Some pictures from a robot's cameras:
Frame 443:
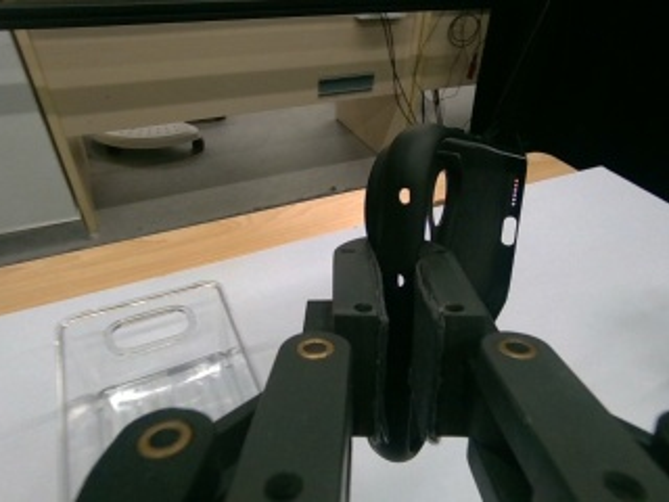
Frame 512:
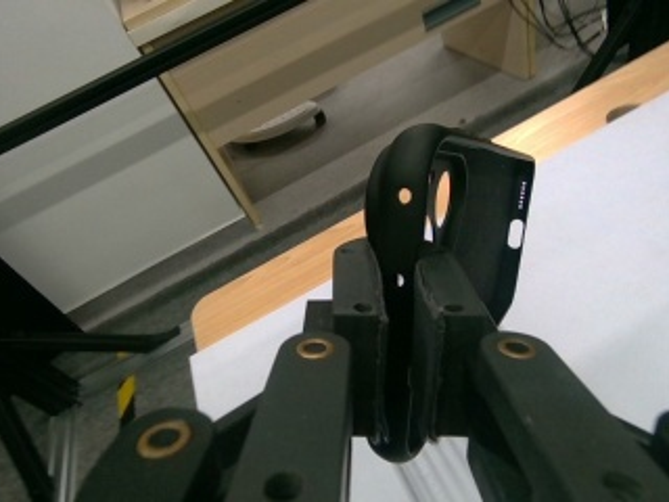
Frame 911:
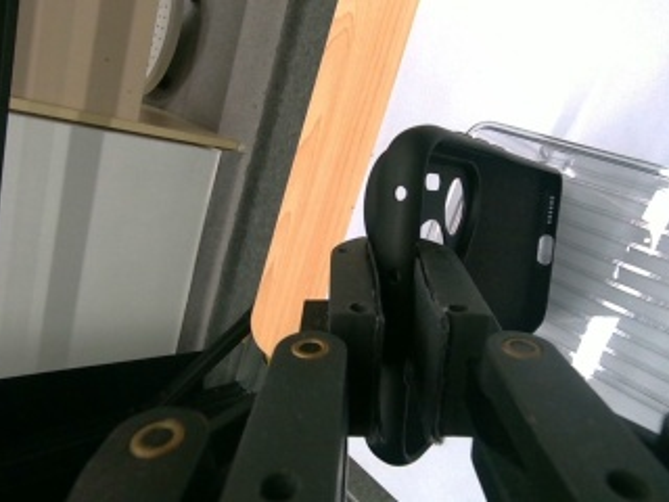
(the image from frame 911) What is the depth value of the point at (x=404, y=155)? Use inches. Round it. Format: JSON {"estimate_in": 4}
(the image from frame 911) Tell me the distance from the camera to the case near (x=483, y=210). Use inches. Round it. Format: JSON {"estimate_in": 6}
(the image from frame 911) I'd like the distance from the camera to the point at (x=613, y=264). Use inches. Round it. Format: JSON {"estimate_in": 8}
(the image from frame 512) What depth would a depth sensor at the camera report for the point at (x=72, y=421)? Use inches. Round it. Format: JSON {"estimate_in": 51}
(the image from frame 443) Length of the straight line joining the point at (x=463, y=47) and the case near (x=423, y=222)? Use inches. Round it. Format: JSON {"estimate_in": 69}
